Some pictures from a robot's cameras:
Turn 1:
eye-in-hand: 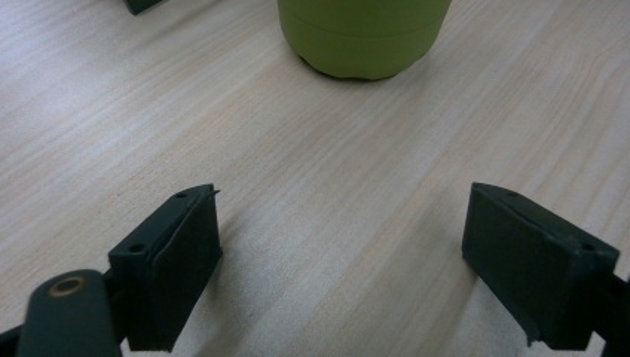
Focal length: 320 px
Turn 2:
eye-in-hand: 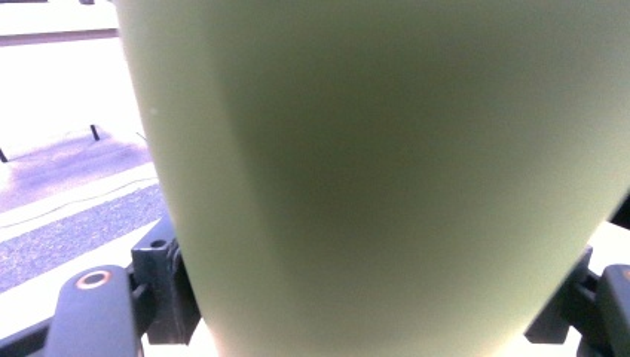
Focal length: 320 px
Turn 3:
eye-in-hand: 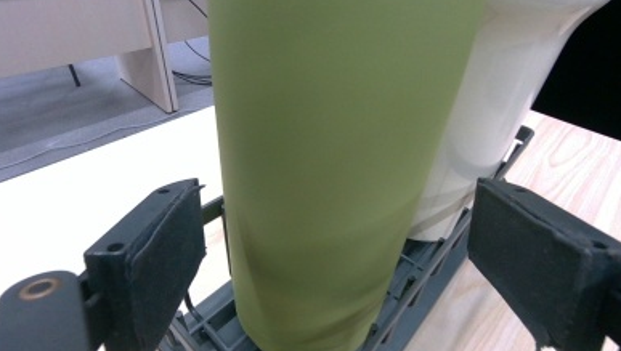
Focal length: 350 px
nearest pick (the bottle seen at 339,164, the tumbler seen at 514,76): the bottle
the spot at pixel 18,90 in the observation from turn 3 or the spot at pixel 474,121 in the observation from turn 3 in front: the spot at pixel 474,121 in the observation from turn 3
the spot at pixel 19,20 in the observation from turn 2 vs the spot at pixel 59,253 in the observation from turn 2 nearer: the spot at pixel 19,20 in the observation from turn 2
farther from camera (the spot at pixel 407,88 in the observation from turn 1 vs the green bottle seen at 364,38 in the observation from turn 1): the spot at pixel 407,88 in the observation from turn 1
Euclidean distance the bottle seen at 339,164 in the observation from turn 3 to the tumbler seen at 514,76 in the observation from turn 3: 10.7 cm
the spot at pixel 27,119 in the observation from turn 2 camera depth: 113.0 cm
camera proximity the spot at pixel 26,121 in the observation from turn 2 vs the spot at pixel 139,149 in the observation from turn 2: the spot at pixel 26,121 in the observation from turn 2
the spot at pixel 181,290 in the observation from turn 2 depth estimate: 7.3 cm
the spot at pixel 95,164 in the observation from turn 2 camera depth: 169.8 cm
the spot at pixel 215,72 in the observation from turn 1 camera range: 14.3 cm
